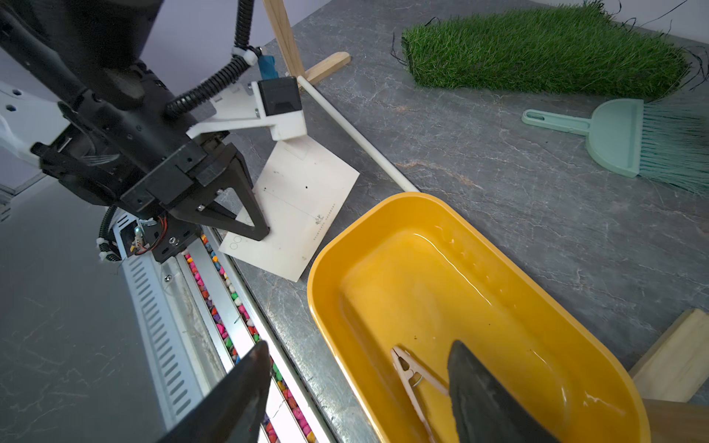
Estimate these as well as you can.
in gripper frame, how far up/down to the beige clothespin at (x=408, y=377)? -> down by 145 millimetres
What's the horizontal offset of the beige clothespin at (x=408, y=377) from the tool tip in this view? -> right by 48 millimetres
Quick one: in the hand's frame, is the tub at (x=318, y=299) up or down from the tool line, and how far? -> down by 88 millimetres
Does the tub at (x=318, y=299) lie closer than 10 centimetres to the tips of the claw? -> no
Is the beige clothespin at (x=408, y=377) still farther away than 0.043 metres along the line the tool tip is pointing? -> yes
